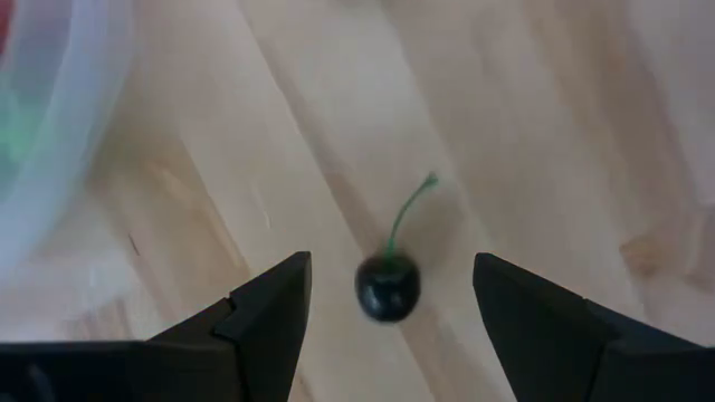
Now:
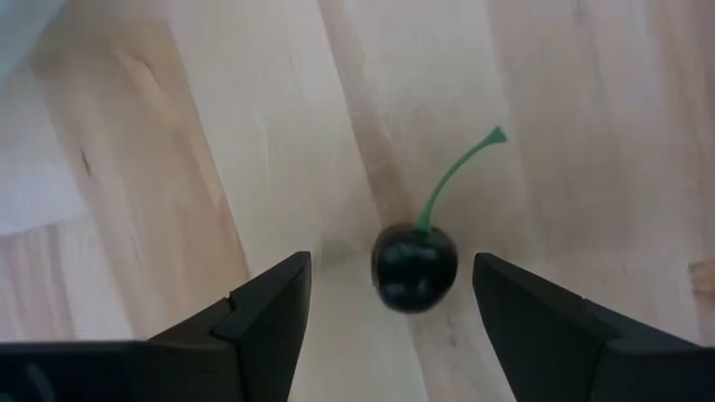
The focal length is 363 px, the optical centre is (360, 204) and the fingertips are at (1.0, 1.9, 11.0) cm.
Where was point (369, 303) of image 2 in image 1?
[362, 319]
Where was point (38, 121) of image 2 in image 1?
[97, 220]
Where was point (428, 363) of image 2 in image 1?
[424, 361]
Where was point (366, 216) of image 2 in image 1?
[350, 250]
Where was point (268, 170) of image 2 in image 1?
[269, 228]
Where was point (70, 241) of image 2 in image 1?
[133, 309]
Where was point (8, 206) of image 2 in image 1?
[85, 288]
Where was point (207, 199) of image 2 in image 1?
[228, 260]
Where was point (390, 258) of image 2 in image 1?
[369, 282]
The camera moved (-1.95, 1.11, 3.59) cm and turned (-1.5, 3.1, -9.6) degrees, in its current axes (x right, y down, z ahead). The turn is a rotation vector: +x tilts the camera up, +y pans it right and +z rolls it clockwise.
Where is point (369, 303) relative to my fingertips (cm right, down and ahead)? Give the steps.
In image 1: (362, 319)
Lens distortion: small
Corrected for the turn = (362, 319) rotated by (1.5, -3.1, 9.6) degrees = (324, 306)
Parallax in x = 324 - 369 = -45 px
Pixels from centre = 324 - 360 = -36 px
Depth = (focal length × move right - pixels from centre × move ahead) / parallax = (363 × (-1.95) - (-36) × 3.59) / (-45) = (-707.85 - (-129.24)) / (-45) = -578.61 / (-45) = 12.9 cm
Right of the camera = (x - centre x) × depth / focal length = (369 - 360) × 12.9 / 363 = 0.3 cm
Down from the camera = (y - centre y) × depth / focal length = (303 - 204) × 12.9 / 363 = 3.5 cm
Offset = (right, down, depth) - fingertips = (0.3, 3.5, 12.9) - (1.0, 1.9, 11.0) = (-0.7, 1.6, 1.9) cm
Between the fingers? no
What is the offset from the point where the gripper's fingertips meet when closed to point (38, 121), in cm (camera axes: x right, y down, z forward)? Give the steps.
In image 1: (97, 220)
Lens distortion: small
Corrected for the turn = (97, 220) rotated by (1.5, -3.1, 9.6) degrees = (68, 163)
Parallax in y = 163 - 121 = 42 px
Pixels from centre = 163 - 204 = -41 px
Depth = (focal length × move down - pixels from centre × move ahead) / parallax = (363 × 1.11 - (-41) × 3.59) / 42 = (402.93 - (-147.19)) / 42 = 550.12 / 42 = 13.1 cm
Right of the camera ≈ -11.8 cm
Down from the camera ≈ -3.1 cm
Offset = (right, down, depth) - fingertips = (-11.8, -3.1, 13.1) - (1.0, 1.9, 11.0) = (-12.8, -5.0, 2.1) cm
Between the fingers? no
